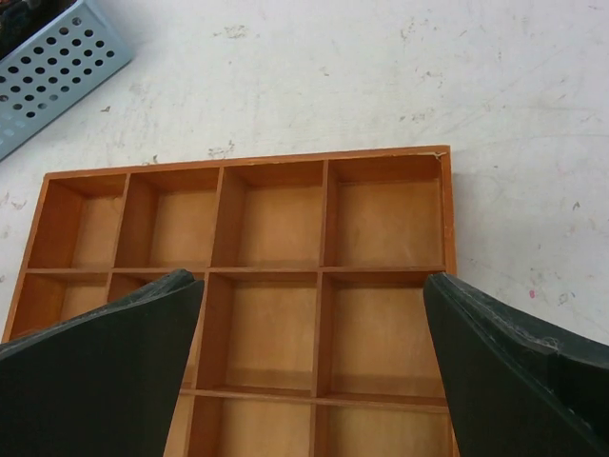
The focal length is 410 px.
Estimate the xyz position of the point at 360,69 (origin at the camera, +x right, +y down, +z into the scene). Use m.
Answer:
(0.051, -0.146, 0.377)

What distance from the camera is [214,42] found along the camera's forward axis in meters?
0.43

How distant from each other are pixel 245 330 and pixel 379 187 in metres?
0.16

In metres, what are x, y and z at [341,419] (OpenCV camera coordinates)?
(0.026, 0.137, 0.294)

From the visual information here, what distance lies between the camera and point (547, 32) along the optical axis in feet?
1.12

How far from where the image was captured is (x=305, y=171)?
324 millimetres

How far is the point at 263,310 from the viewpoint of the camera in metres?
0.33

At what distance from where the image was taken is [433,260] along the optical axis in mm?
309

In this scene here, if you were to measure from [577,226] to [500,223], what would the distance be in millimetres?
52

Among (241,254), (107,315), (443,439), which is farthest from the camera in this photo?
(241,254)

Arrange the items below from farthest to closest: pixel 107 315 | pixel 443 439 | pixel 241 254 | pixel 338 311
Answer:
1. pixel 241 254
2. pixel 338 311
3. pixel 443 439
4. pixel 107 315

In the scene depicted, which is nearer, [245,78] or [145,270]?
[145,270]

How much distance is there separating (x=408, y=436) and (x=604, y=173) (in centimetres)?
23.9

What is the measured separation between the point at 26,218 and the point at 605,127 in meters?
0.53

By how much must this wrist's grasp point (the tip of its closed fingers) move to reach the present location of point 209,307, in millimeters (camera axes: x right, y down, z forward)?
(-70, 40, 152)

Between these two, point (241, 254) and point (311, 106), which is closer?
point (241, 254)

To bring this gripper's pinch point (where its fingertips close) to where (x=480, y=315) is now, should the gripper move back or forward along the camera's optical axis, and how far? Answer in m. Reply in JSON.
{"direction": "back", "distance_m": 0.050}

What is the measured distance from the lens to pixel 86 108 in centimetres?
45.0

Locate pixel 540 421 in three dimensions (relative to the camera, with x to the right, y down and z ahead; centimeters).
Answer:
(4.2, 3.5, 7.2)

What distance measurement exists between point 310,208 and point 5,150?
34.7 centimetres

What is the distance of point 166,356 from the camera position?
0.12 meters

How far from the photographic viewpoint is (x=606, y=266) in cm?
27.8

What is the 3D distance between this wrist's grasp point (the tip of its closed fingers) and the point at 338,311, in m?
0.17

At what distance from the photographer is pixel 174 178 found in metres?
0.35

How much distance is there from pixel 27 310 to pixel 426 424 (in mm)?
326

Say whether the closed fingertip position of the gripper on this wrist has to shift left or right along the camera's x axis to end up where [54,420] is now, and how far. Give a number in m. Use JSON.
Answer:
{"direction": "left", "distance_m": 0.044}

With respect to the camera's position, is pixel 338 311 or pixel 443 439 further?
pixel 338 311
